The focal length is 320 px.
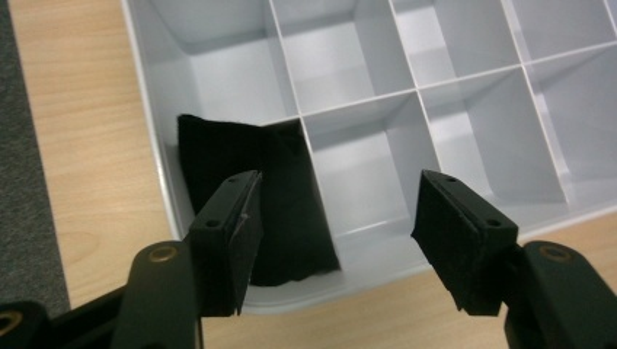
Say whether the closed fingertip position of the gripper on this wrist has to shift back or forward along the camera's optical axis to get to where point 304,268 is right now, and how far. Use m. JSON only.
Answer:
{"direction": "forward", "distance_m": 0.031}

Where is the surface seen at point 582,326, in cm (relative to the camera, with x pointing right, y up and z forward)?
(4.2, -2.4, 4.9)

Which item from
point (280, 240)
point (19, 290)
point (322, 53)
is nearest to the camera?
point (280, 240)

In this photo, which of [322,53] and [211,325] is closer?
[211,325]

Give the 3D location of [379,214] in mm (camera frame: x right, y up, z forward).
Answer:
(46, -26, 207)

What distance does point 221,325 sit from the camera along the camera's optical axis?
192 millimetres

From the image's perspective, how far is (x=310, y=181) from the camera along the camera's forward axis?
0.142 m

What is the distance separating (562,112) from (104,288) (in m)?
0.320

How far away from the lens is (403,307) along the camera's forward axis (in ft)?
0.675

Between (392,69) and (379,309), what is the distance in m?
0.149

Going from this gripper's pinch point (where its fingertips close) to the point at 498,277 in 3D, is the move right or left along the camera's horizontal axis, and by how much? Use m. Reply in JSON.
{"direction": "right", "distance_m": 0.033}

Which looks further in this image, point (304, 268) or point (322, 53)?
point (322, 53)

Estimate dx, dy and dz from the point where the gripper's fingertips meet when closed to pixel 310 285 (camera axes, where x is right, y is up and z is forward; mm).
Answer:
(-9, -40, 20)

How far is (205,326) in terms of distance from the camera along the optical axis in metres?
0.191

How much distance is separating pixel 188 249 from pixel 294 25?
0.181m

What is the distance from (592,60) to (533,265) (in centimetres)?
20.5

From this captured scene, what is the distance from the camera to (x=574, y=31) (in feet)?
0.653

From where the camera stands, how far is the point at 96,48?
0.647 ft

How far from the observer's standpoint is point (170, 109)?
14.4cm

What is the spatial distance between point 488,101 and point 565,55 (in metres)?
0.044

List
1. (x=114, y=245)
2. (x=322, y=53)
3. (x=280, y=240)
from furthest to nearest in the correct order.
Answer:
1. (x=322, y=53)
2. (x=114, y=245)
3. (x=280, y=240)

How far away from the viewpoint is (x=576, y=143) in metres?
0.214

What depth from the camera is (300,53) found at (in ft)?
0.691

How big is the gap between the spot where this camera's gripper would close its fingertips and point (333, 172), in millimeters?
93

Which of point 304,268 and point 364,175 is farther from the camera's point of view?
point 364,175

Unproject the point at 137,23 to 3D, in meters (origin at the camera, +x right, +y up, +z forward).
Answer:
(-0.074, 0.065, 0.135)

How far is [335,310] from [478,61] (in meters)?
0.183
